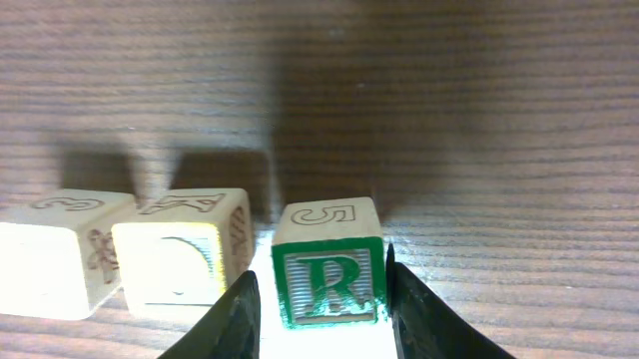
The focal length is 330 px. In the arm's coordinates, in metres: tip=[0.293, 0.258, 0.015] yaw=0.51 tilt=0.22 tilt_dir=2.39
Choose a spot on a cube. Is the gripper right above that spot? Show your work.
Cube: pixel (58, 260)
Spot straight below the gripper: (315, 296)
Error right in the image ≈ -0.069 m
Error up in the image ≈ 0.014 m
Image right, in the arm's axes = (cos(yaw), sin(yaw)) = (cos(0.51), sin(0.51)) = (0.873, 0.488)
Image up, in the arm's axes = (-sin(yaw), cos(yaw)) = (-0.488, 0.873)
Move = error right * image right + error up * image up = -0.069 * (0.873, 0.488) + 0.014 * (-0.488, 0.873) = (-0.067, -0.021) m
New position = tip + move = (0.293, 0.258) + (-0.067, -0.021) = (0.226, 0.237) m
Distance to move = sqrt((-0.067)^2 + (-0.021)^2) = 0.070 m
Lined up (within 0.02 m)? 0.070 >= 0.02, so no
